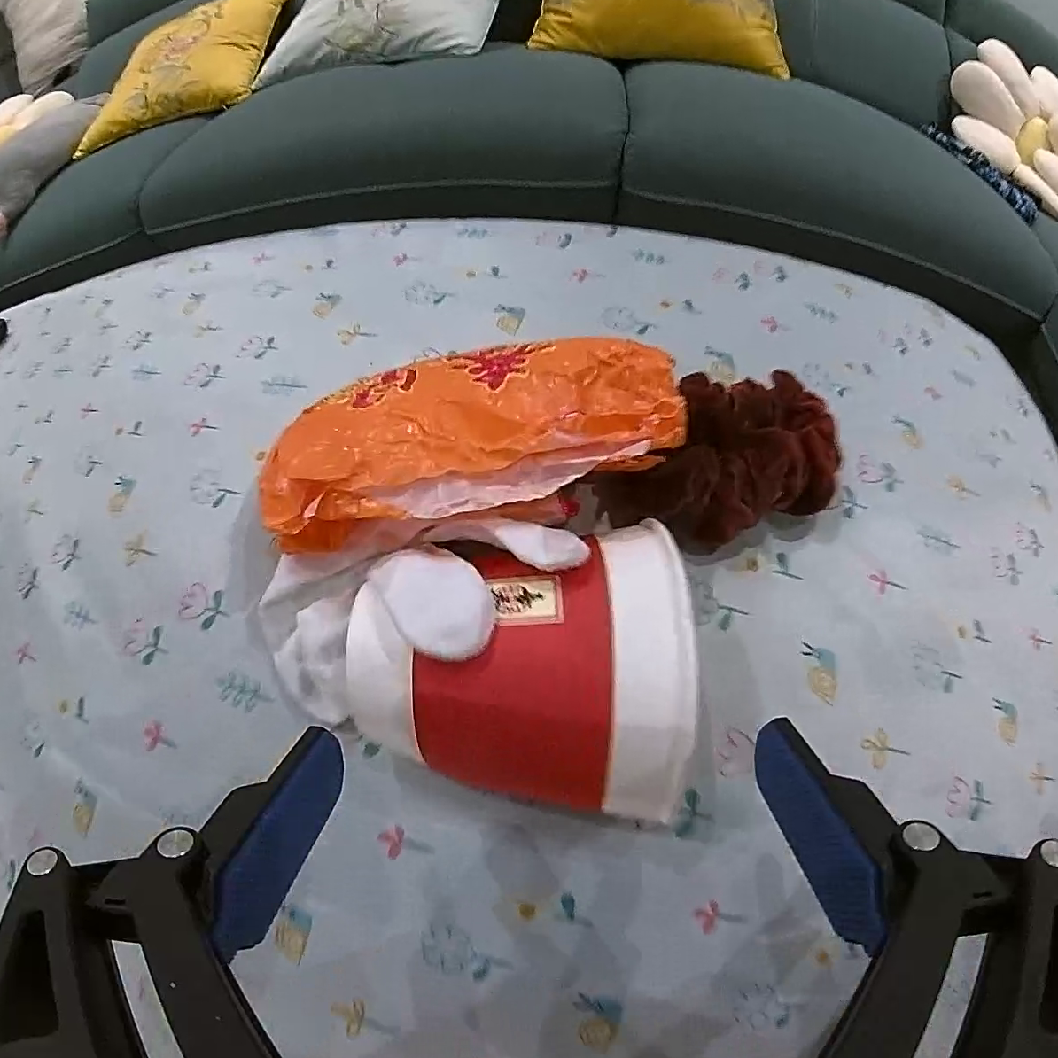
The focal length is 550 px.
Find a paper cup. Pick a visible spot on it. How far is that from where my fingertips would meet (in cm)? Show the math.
Where the fingertips would meet: pixel (543, 713), depth: about 13.1 cm
Paper cup: pixel (574, 709), depth: about 12.5 cm
Forward = object depth - fingertip depth = 12.5 - 13.1 = -0.6 cm
Right of the fingertips: about 0.7 cm
Down from the fingertips: about -0.2 cm
Distance = sqrt(forward^2 + right^2 + down^2) = sqrt((-0.6)^2 + 0.7^2 + (-0.2)^2) = 0.9 cm
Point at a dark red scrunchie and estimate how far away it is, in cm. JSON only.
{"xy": [761, 449], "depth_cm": 17.4}
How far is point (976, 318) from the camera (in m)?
0.56
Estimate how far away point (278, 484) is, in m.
0.14
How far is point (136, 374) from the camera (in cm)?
22.1
